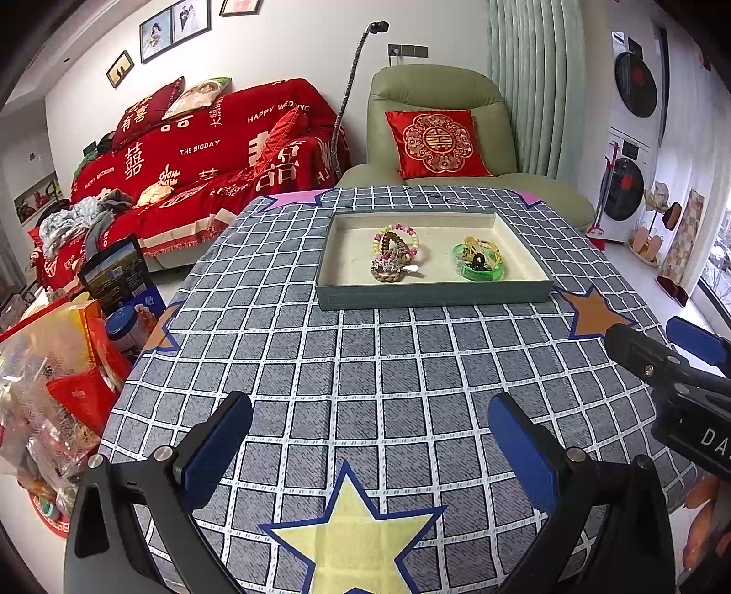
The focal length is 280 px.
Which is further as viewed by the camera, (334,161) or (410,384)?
(334,161)

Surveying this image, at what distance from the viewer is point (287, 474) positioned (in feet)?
0.612

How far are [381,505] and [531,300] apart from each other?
285 millimetres

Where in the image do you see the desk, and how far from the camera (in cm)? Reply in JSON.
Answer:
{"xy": [365, 365], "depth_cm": 26.4}

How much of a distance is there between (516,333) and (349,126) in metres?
1.692

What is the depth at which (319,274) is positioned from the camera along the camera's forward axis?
12.73 inches

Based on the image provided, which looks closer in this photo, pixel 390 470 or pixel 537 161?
pixel 390 470

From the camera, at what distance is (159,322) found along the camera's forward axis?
1.035 ft

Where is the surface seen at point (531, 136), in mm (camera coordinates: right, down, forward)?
(835, -907, 1062)

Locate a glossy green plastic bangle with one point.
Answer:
(480, 270)

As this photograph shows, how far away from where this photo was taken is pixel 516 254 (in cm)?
38.6

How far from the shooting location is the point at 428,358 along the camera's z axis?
265 mm

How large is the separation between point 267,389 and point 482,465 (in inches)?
7.85

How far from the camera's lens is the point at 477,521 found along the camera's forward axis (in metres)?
0.151

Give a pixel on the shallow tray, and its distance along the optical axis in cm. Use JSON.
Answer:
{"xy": [434, 297], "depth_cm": 30.8}

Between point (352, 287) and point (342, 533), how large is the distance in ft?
0.762

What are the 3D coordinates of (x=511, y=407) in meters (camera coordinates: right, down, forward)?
(0.051, 0.034, 0.088)

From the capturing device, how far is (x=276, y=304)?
33.4cm

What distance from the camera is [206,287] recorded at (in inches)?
14.69

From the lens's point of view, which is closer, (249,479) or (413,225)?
(249,479)
